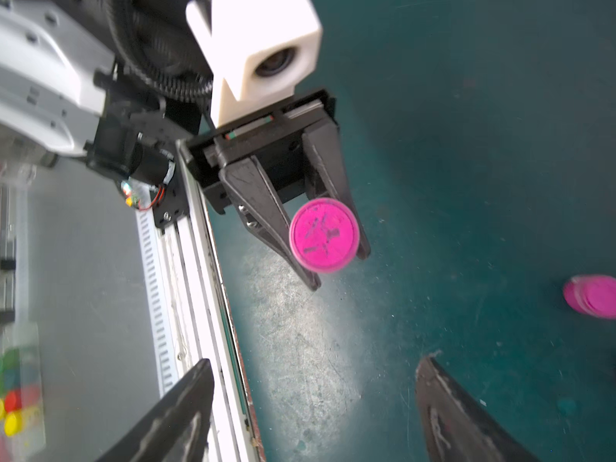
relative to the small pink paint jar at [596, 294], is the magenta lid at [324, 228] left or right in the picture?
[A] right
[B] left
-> [B] left
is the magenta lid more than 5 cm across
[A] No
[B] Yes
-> [A] No
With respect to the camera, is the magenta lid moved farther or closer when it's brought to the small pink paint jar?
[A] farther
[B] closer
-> [A] farther
